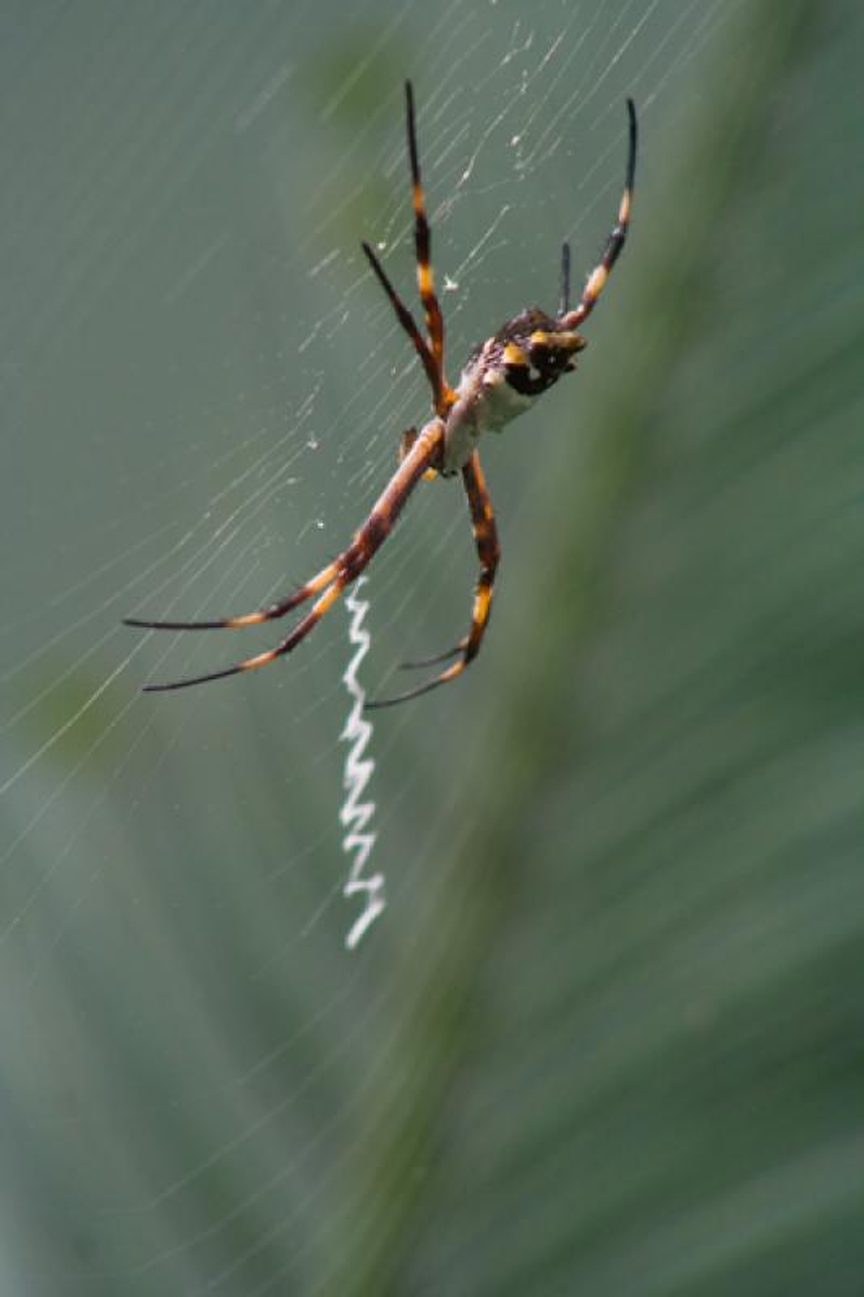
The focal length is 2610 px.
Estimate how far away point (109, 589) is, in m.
0.15
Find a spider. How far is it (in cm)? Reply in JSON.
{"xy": [441, 436], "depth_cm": 18.0}
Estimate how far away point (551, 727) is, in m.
0.15
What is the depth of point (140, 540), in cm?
15.4
